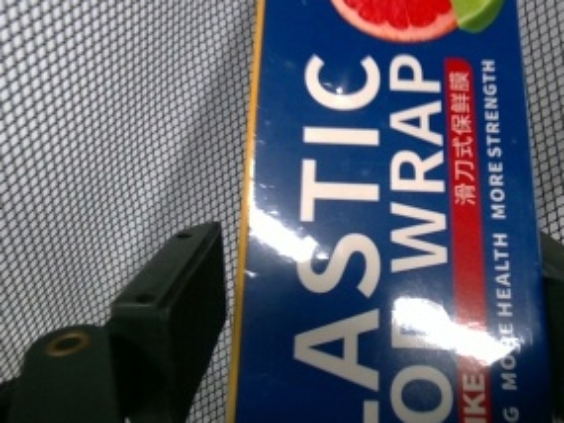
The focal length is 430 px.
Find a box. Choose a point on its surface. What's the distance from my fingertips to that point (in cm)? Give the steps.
Where the fingertips would meet: at (351, 244), depth ~ 11.2 cm
Box: at (390, 356), depth ~ 6.4 cm
Forward = object depth - fingertip depth = 6.4 - 11.2 = -4.8 cm
Right of the fingertips ~ 0.2 cm
Down from the fingertips ~ 1.4 cm
Total distance = sqrt(forward**2 + right**2 + down**2) = sqrt((-4.8)**2 + 0.2**2 + 1.4**2) = 5.0 cm
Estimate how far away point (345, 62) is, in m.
0.083
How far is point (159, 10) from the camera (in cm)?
20.1
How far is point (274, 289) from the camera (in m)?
0.062
